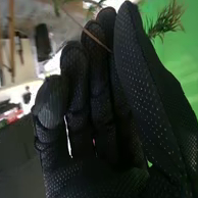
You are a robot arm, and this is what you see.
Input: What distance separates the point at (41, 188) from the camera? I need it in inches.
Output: I'd estimate 34.0 inches.
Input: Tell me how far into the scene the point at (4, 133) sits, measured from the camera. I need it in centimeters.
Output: 77.0 centimeters from the camera.
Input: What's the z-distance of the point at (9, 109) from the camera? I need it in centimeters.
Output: The depth is 84.1 centimeters.
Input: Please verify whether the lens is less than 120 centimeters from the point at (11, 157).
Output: yes
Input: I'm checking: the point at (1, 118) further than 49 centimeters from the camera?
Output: yes
